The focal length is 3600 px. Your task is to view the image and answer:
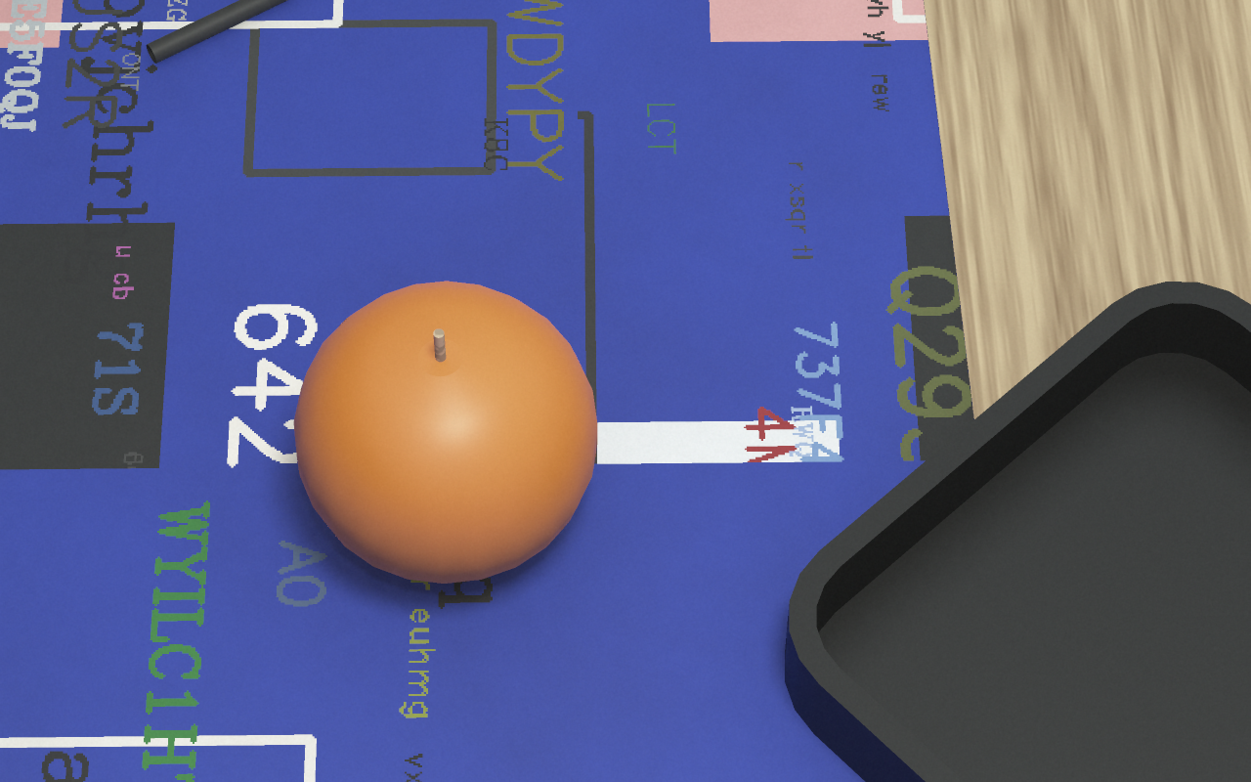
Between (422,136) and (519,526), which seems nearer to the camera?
(519,526)

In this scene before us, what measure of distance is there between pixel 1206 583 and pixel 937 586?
65mm

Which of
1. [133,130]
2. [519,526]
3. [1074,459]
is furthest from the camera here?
[133,130]

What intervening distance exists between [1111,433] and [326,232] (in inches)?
8.10

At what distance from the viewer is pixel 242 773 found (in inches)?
33.09

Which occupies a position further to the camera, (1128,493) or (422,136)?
(422,136)

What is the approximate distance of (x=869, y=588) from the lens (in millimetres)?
863

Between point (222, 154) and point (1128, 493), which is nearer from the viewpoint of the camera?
point (1128, 493)

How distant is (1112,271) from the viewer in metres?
0.915

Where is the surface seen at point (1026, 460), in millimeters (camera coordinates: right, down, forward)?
(98, 17, 882)

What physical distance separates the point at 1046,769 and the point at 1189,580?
2.48 inches

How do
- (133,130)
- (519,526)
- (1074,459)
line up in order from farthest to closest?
(133,130) → (1074,459) → (519,526)

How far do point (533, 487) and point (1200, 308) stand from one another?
0.577 ft

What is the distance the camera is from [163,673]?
85.4 cm

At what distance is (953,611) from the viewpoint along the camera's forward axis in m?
0.860

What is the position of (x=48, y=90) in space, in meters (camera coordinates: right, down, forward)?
(-0.152, -0.079, 0.945)

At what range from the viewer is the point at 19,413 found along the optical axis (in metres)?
0.893

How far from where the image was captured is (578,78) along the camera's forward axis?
948 millimetres

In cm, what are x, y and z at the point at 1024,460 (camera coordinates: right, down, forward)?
(9.8, 1.7, 88.2)

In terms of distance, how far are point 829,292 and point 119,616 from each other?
0.196 metres

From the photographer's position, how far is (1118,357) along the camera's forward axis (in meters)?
0.889

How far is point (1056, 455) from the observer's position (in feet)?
2.896

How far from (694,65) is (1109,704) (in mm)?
213
